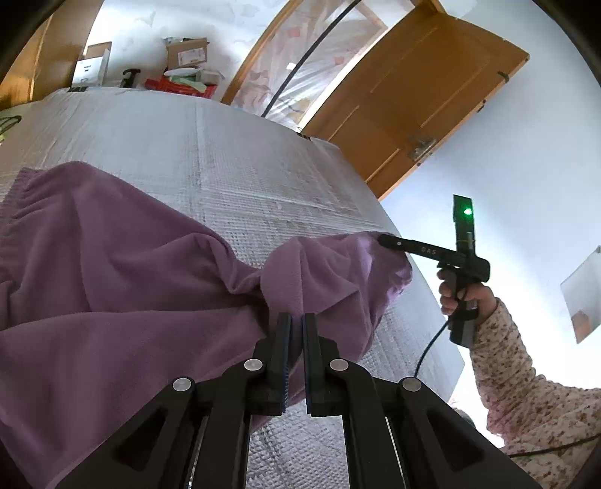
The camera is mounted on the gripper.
The purple cloth located at [113, 271] vs point [198, 234]: is the first one nearer the camera?

yes

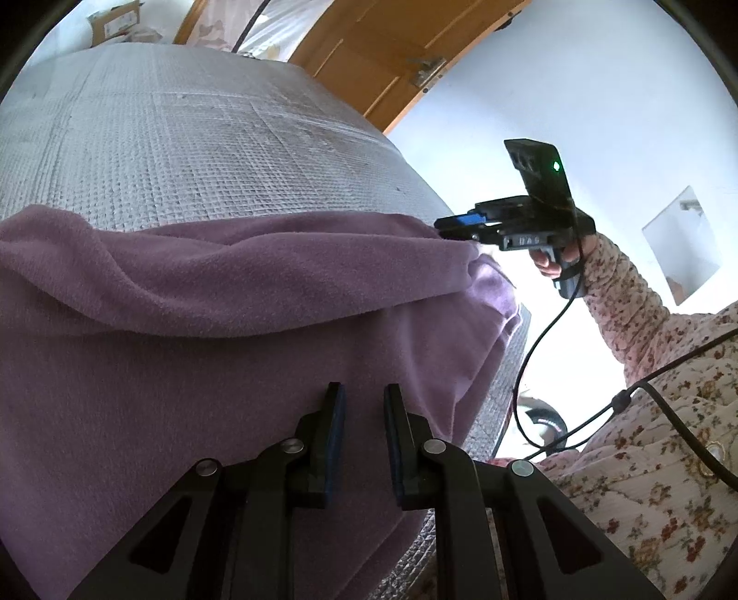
The silver quilted table cover located at [184, 138] vs the purple fleece garment located at [207, 323]: is the first one nearer the camera?

no

